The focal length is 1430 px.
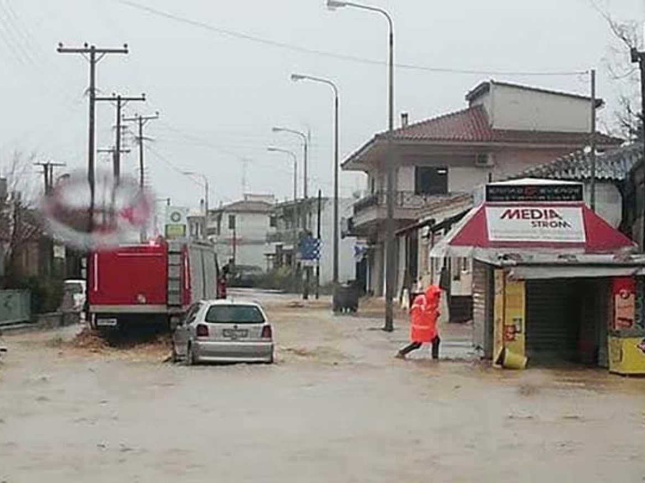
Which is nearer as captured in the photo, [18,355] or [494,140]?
[18,355]

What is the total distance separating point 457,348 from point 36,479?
23.6m

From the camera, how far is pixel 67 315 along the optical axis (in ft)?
174

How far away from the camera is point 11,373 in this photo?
2859 cm

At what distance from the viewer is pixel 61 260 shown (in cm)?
6566

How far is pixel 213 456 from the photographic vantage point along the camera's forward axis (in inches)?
597

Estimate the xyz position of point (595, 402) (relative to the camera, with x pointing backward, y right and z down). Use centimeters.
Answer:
(-2225, 424, 250)

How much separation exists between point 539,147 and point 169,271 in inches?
1557

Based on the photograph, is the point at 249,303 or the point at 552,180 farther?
the point at 552,180

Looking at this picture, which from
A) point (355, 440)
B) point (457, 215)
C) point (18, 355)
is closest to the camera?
point (355, 440)

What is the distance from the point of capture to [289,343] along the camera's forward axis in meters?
38.6

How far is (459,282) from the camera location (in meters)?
54.1

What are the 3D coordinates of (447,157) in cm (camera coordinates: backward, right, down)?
(-7302, 635, -430)

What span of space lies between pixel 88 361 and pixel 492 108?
4601cm

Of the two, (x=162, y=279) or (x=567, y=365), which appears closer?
(x=567, y=365)

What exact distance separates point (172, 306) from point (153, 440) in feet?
68.3

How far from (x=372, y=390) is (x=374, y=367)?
5694 mm

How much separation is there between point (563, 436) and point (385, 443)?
2.38m

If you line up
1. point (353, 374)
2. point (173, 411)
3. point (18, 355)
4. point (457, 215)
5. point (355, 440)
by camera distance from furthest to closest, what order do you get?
point (457, 215), point (18, 355), point (353, 374), point (173, 411), point (355, 440)

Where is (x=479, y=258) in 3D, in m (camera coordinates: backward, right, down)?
(-31.07, 3.40, 0.38)

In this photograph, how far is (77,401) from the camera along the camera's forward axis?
2233 centimetres

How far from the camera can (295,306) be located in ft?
231

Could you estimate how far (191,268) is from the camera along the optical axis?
38.2 metres
